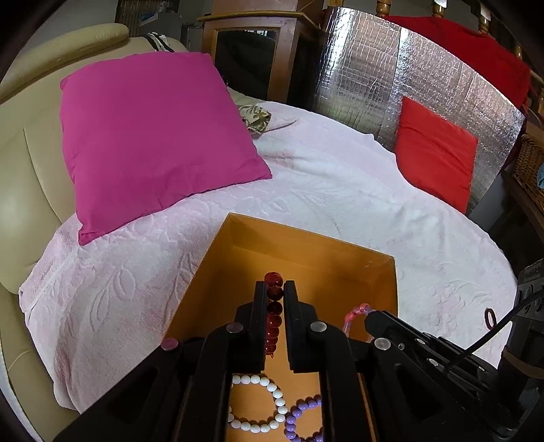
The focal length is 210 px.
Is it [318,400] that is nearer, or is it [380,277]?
[318,400]

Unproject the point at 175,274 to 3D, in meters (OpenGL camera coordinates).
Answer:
(-0.124, -0.052, -0.245)

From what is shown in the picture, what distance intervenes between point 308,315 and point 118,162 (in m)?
0.310

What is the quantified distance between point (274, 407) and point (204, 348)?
15.0cm

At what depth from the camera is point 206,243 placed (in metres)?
0.284

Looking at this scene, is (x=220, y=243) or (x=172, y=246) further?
(x=172, y=246)

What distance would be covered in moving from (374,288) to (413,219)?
0.911 ft

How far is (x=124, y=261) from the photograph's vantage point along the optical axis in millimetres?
241

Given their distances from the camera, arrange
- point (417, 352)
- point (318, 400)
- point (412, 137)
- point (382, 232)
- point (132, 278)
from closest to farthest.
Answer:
point (417, 352), point (318, 400), point (132, 278), point (382, 232), point (412, 137)

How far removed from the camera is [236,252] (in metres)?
0.266

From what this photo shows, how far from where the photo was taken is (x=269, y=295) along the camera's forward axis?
0.121 metres

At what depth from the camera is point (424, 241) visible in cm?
34.9

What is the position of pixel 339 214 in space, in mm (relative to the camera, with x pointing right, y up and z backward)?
(122, 36, -366)

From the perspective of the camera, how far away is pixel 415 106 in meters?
0.582

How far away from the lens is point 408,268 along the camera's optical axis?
293 millimetres

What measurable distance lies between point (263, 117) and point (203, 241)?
319mm

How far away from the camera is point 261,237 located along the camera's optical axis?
0.247m

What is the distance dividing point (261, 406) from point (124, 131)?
38.8cm

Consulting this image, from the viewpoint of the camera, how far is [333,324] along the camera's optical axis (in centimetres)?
21.6

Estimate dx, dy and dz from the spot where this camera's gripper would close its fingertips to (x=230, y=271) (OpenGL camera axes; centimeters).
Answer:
(-4.9, -1.1, -11.7)

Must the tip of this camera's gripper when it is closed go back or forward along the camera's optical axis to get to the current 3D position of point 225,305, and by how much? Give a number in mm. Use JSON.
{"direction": "forward", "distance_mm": 88}

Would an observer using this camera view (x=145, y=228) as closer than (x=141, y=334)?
No

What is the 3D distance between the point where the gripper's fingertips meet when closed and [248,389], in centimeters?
12.0

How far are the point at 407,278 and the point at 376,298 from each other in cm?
11.0

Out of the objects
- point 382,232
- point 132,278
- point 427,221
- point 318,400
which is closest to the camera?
point 318,400

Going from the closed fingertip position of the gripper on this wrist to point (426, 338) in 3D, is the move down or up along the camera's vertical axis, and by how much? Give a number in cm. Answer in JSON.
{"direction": "down", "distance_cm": 4.2}

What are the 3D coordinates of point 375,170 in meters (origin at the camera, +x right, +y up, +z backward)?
(0.265, 0.162, -0.471)
